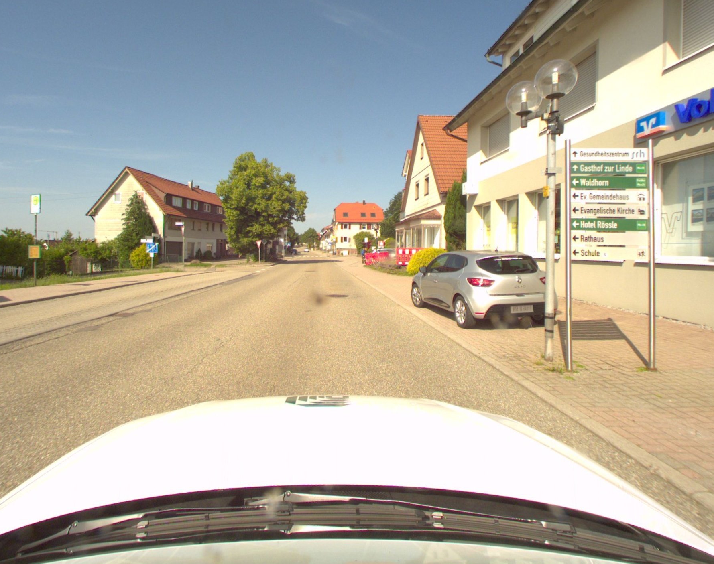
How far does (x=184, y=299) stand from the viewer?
12.2 m

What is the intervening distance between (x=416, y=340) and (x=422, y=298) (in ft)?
9.78

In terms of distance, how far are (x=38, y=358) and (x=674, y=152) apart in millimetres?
11172

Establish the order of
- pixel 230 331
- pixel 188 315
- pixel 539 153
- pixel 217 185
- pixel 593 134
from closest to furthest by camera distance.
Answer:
pixel 230 331, pixel 188 315, pixel 593 134, pixel 539 153, pixel 217 185

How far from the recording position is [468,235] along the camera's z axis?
55.4 feet

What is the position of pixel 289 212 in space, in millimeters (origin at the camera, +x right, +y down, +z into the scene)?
(-7587, -7600, 41827)

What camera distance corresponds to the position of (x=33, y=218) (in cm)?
1255

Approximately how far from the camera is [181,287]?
1562 centimetres

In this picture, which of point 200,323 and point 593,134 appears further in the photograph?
point 593,134

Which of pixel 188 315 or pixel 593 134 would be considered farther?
pixel 593 134

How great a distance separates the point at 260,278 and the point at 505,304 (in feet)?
50.8

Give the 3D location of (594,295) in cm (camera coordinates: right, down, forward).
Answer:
(541, 27, 982)

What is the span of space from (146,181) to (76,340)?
141ft

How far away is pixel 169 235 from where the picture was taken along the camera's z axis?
42.8 meters

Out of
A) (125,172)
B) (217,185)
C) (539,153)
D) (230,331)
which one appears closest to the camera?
(230,331)

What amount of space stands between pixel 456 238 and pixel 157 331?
16.7 meters

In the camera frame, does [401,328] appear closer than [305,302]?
Yes

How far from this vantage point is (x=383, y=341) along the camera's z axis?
6645mm

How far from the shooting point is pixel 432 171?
25.8 meters

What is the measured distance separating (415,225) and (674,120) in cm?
1831

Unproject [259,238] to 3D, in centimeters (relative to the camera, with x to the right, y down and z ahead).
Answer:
(-1029, -450, 3956)

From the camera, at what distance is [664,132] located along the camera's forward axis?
7700mm

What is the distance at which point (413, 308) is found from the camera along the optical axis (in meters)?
10.1
